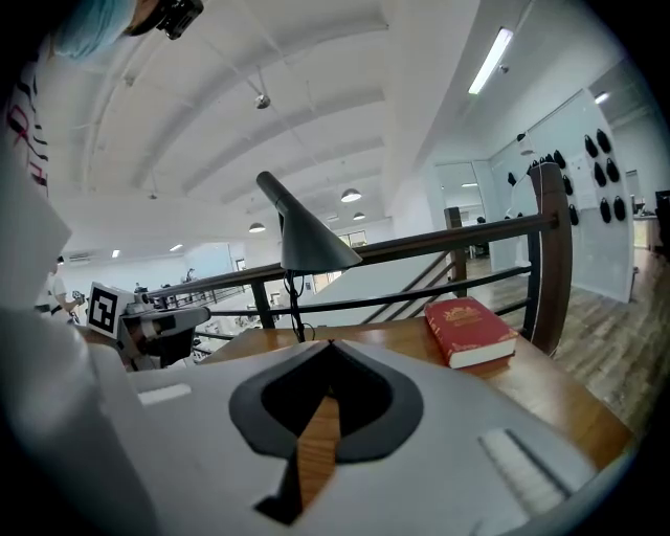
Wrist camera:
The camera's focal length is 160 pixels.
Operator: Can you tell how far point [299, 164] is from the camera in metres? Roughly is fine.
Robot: 4.4
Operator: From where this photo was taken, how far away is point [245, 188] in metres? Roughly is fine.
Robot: 5.0
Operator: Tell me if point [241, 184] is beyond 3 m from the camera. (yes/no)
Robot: Yes.
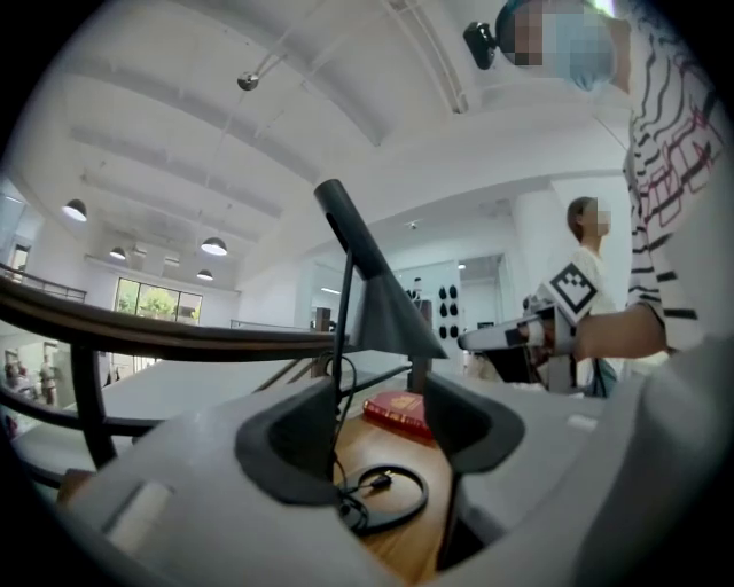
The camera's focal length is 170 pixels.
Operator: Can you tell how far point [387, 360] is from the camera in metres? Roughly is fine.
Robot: 3.8
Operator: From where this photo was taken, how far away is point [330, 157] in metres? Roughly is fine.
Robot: 2.7
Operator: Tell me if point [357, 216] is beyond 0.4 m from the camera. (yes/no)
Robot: No.
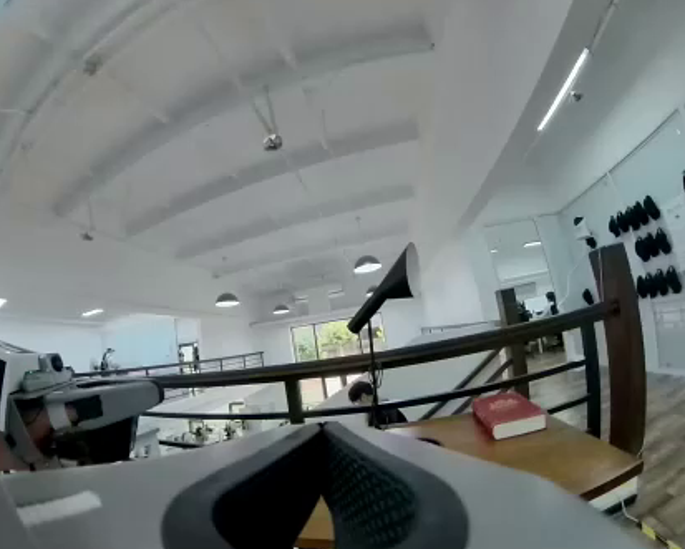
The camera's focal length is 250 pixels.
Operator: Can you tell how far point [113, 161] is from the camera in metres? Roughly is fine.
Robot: 2.7
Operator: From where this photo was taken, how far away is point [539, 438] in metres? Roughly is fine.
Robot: 0.6
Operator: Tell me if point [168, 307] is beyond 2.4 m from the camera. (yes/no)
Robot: Yes.
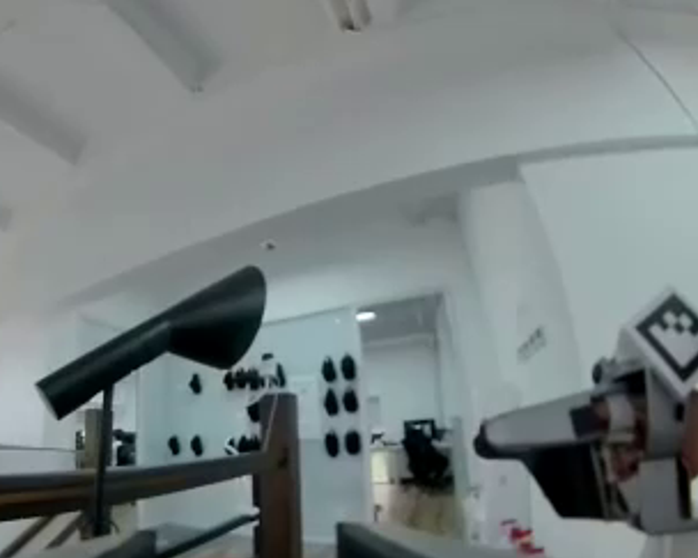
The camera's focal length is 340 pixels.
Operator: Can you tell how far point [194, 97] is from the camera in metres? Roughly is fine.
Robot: 2.7
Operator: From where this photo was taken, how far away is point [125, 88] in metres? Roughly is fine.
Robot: 2.6
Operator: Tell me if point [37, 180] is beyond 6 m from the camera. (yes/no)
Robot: No.
